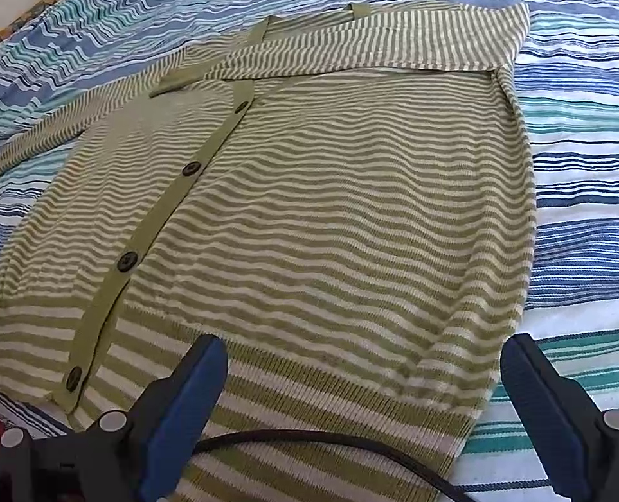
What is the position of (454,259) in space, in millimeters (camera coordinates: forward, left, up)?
(169, -65, -4)

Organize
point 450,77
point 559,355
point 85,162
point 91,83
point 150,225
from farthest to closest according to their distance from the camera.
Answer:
point 91,83 > point 85,162 > point 450,77 > point 150,225 > point 559,355

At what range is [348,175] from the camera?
0.733 ft

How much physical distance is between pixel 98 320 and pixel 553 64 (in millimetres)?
396

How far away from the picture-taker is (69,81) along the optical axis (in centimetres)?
66.5

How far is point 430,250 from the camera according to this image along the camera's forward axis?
177 mm

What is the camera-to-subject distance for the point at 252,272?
0.634 feet

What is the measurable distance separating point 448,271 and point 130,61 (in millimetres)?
699

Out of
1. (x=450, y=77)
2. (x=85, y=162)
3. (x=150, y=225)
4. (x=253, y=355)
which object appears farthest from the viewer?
(x=85, y=162)

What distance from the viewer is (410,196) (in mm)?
202

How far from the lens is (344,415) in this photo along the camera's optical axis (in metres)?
0.135

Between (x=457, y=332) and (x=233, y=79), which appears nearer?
(x=457, y=332)

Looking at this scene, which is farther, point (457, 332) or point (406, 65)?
point (406, 65)

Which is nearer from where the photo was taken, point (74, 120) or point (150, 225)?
point (150, 225)

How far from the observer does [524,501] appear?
97mm

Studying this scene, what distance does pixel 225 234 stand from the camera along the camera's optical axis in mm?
214

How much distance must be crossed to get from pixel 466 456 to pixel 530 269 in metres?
0.083

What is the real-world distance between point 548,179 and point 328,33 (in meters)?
0.304

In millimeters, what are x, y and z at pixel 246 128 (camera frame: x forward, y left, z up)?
(307, 52, 98)

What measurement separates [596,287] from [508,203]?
0.203 ft

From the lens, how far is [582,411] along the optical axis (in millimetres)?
65

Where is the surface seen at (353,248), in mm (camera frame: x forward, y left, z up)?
(187, -21, 1)

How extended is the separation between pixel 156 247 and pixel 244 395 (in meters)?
0.108
